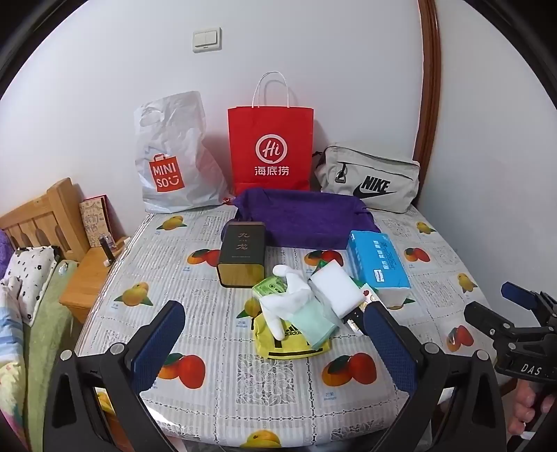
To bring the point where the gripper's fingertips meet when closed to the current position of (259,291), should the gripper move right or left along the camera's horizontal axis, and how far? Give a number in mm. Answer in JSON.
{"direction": "left", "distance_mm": 25}

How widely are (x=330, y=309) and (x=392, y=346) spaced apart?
225 mm

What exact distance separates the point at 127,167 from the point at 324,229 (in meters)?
0.717

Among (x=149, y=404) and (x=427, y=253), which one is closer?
(x=149, y=404)

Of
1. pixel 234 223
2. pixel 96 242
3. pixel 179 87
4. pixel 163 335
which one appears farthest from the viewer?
pixel 96 242

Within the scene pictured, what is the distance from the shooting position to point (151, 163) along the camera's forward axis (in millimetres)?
452

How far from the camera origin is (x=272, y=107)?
475 mm

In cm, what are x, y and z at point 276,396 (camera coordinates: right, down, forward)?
(0.2, 20.3, 22.7)

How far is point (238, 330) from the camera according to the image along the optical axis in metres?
0.306

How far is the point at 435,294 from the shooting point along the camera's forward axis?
348mm

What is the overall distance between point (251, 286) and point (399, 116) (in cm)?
78.6

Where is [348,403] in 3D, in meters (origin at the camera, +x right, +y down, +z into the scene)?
(0.099, 0.216, 0.212)

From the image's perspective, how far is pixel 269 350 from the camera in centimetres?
26.1

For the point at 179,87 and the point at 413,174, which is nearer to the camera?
the point at 179,87

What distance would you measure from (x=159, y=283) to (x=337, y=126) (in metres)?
0.696

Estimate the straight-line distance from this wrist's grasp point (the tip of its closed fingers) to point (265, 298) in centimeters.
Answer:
16.7

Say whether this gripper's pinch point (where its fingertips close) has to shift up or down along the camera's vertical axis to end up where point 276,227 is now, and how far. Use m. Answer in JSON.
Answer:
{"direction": "up", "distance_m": 0.068}

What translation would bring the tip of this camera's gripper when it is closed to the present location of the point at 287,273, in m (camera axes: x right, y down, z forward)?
(0.019, 0.012, 0.184)

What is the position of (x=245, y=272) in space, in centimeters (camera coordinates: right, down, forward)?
(-5.0, 5.2, 35.2)

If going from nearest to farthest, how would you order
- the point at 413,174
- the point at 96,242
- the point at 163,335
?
the point at 163,335, the point at 413,174, the point at 96,242

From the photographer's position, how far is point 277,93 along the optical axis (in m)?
0.551

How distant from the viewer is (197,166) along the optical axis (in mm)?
479

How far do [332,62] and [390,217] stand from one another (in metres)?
0.541

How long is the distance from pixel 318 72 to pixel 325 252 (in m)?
0.568

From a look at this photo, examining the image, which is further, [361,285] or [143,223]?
[143,223]

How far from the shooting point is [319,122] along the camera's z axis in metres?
0.619

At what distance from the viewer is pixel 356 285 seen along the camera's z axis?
12.16 inches
